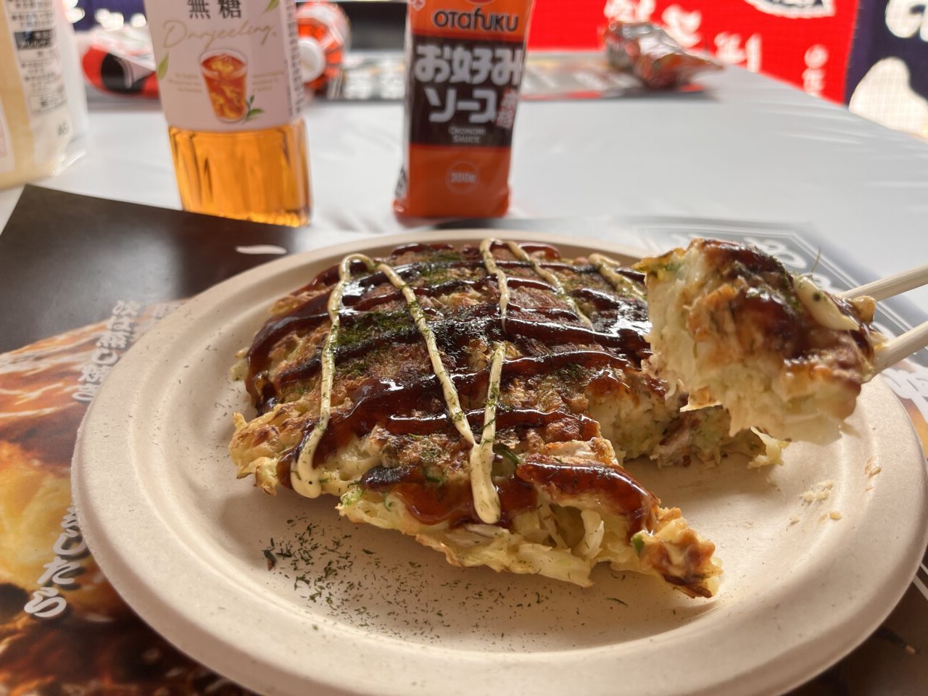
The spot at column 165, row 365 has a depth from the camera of thirty-three centimetres.
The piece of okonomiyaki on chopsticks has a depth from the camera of twenty-six centimetres.
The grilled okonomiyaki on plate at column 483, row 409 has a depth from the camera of twenty-eight centimetres.
